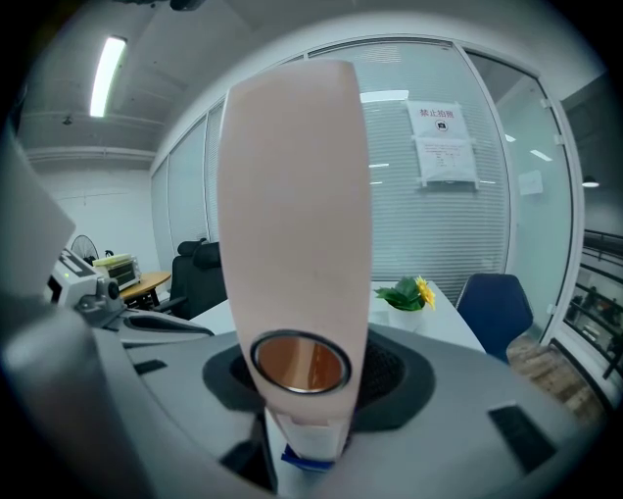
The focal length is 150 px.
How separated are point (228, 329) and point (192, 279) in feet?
2.35

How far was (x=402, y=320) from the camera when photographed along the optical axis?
1.105 ft

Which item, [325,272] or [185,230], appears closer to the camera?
[325,272]

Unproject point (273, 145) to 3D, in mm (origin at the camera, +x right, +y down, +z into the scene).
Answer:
(-15, -40, 49)

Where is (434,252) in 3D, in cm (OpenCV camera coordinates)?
(63.1, 1.6, 62.4)

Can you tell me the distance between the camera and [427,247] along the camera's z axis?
635 millimetres

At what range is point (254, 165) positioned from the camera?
0.05m

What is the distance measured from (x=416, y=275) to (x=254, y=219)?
0.86m

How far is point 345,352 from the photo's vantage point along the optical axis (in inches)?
2.35

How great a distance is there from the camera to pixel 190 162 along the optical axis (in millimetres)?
1230

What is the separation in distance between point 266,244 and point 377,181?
0.79 metres

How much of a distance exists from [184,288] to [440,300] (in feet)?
5.05

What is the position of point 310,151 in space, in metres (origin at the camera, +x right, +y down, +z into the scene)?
(-0.001, -0.037, 0.049)

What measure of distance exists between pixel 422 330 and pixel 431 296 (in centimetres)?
13.4

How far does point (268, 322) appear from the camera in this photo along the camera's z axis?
5.9 centimetres

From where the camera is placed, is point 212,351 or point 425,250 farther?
point 425,250

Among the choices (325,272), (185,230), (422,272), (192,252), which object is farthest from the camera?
(185,230)

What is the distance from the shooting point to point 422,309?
321 millimetres

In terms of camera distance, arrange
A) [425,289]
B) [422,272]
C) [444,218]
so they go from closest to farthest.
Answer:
[425,289] < [444,218] < [422,272]

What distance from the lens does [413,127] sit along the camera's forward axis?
0.53 metres

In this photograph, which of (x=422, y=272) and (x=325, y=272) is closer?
(x=325, y=272)

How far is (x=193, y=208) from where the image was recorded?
1285 mm

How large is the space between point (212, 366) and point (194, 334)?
89 mm
